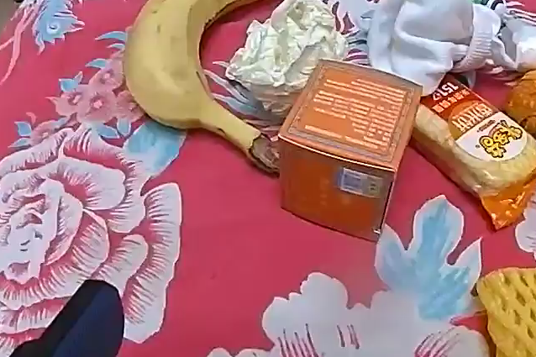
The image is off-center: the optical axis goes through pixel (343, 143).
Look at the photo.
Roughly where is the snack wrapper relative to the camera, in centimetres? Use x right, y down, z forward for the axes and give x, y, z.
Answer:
[6.1, 0.5, 21.4]
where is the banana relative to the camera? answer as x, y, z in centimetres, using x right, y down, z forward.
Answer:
[-8.2, -4.7, 23.5]
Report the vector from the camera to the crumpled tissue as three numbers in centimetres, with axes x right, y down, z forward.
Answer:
[-2.6, -4.2, 22.7]
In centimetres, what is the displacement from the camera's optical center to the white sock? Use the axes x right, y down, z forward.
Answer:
[3.8, -4.8, 21.9]
